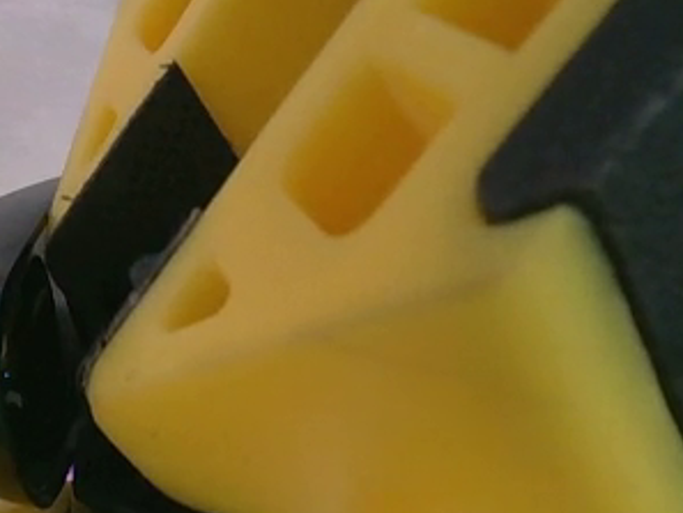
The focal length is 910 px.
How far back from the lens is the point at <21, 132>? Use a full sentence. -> The z-distance from the camera to the point at <21, 132> is 0.379 m.
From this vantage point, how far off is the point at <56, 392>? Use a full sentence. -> From the viewpoint of this photo, the point at <56, 392> is 0.074 m away.
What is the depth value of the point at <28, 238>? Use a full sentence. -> The point at <28, 238> appears at a camera distance of 0.075 m.
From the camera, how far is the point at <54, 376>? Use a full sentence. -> Seen from the camera, the point at <54, 376> lies at a depth of 0.074 m.
